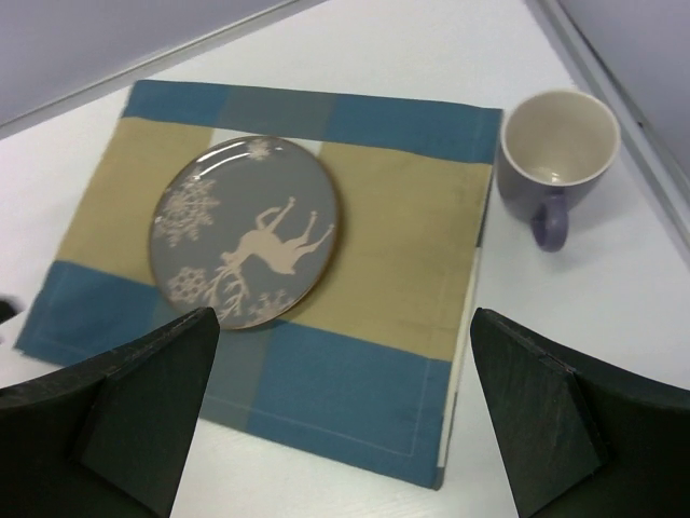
1. Looking at this photo, what's the depth of the purple mug at pixel (x=554, y=147)?
36.3cm
2. How much distance lies between the point at (x=473, y=104) and the purple mug at pixel (x=554, y=147), point to point?
11.1cm
3. dist the point at (x=291, y=169) to the point at (x=167, y=369)?
36.5cm
4. checking depth order, the point at (x=473, y=104) or the point at (x=486, y=474) nearer the camera?
The point at (x=486, y=474)
5. Say how far the point at (x=486, y=474) is from the point at (x=27, y=430).
35.6cm
